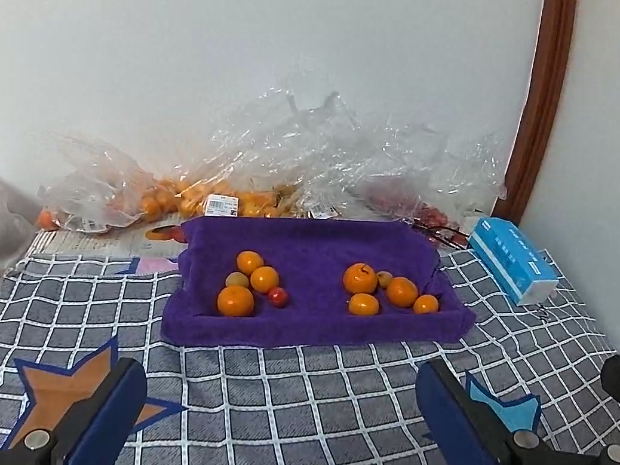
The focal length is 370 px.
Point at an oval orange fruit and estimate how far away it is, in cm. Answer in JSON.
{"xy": [235, 302], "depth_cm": 40.7}
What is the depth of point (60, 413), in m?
0.286
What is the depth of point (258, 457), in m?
0.286
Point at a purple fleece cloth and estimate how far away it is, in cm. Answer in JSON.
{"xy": [312, 253], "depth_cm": 53.9}
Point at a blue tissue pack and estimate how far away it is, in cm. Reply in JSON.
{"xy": [521, 272], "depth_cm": 46.6}
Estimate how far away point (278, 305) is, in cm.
43.7
